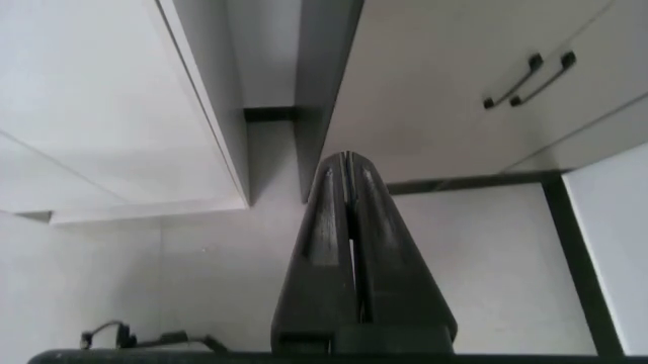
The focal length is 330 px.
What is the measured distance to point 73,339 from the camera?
2.691 ft

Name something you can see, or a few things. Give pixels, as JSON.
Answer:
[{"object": "dark cabinet", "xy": [329, 82]}, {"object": "white cabinet", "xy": [203, 101]}]
